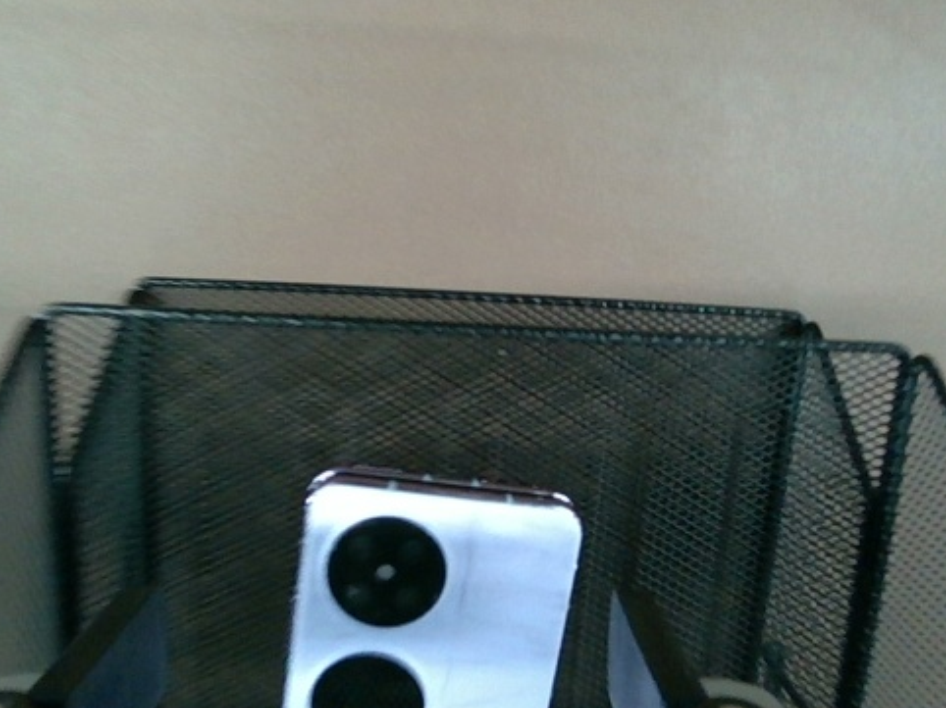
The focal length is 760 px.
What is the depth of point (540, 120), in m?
0.27
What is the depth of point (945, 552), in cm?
19.8
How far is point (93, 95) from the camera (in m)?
0.25
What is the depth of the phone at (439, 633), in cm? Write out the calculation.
Real size ≈ 7.4 cm
Edges: (290, 615), (561, 649)
Size in pixels = sqrt((561 - 290)^2 + (649 - 615)^2) = 273 px
Depth = focal length * real size / size in pixels = 760 * 7.4 / 273 = 20.6 cm
